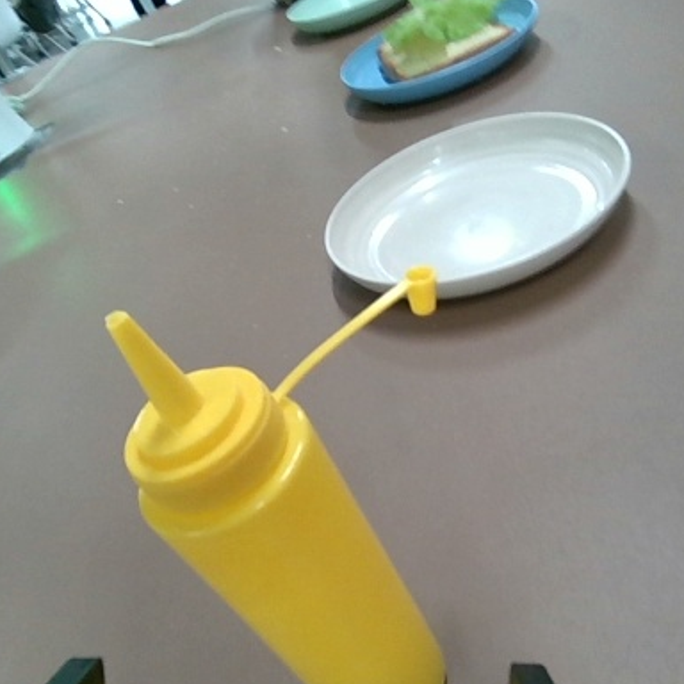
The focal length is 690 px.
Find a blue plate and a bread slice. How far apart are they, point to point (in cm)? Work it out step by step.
Blue plate: pixel (364, 77), depth ≈ 69.3 cm
Bread slice: pixel (399, 66), depth ≈ 65.7 cm
Gap in the image plane ≈ 3.5 cm
Depth gap = 69.3 − 65.7 = 3.6 cm
Straight-line distance = √(gap in the image plane² + depth gap²) = √(3.5² + 3.6²) = 5.0 cm
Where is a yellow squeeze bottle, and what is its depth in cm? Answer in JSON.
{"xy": [244, 494], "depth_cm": 15.6}
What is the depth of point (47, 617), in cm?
34.7
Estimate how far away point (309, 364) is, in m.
0.178
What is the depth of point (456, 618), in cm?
27.0
